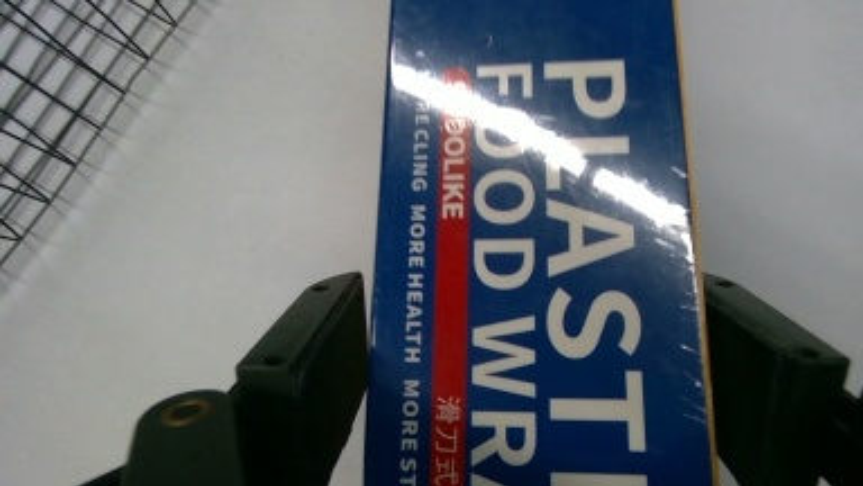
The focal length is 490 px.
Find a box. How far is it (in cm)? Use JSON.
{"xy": [475, 444], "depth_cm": 6.6}
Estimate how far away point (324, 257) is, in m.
0.14
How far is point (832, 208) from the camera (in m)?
0.13
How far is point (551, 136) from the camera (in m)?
0.07
